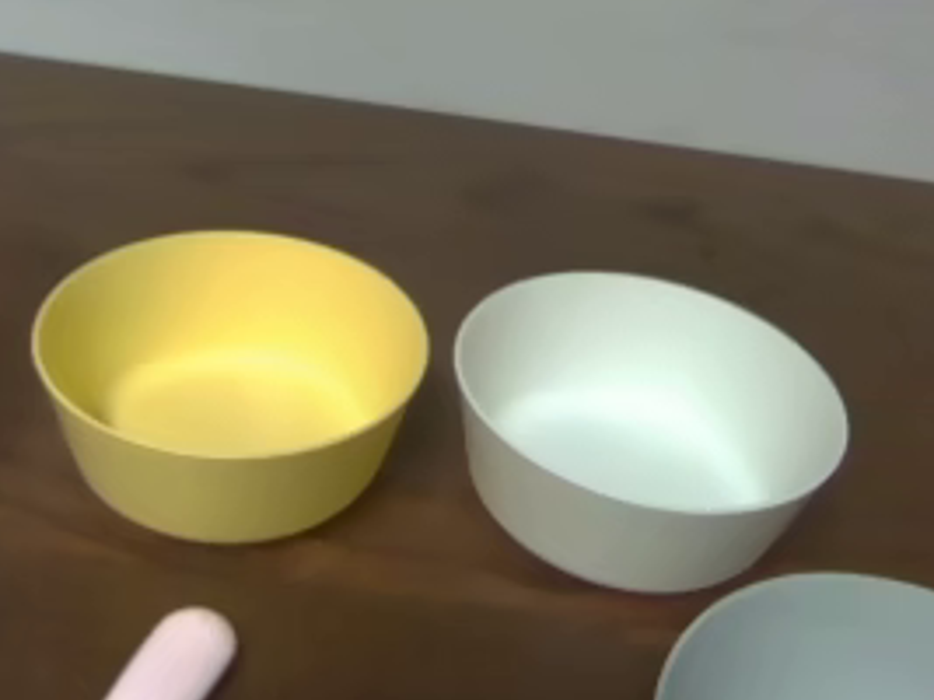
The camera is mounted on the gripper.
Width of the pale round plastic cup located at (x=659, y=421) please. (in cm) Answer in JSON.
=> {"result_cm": 11.0}
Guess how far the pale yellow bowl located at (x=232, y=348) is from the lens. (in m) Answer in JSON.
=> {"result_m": 0.386}
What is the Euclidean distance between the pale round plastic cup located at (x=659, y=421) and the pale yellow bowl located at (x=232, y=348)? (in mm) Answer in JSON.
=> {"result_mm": 146}
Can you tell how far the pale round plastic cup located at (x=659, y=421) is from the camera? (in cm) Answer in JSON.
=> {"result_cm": 38.2}
